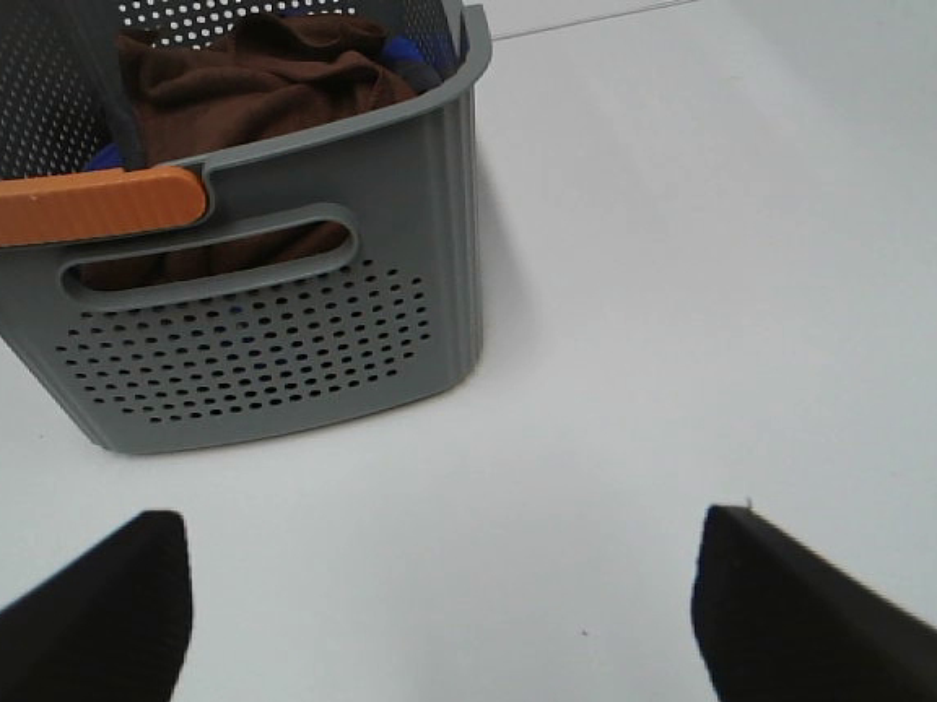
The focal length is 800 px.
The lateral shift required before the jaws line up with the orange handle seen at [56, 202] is 13.7 cm to the left.
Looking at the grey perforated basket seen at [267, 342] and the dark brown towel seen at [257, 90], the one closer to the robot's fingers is the grey perforated basket.
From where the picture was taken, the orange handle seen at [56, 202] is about 29.4 cm away.
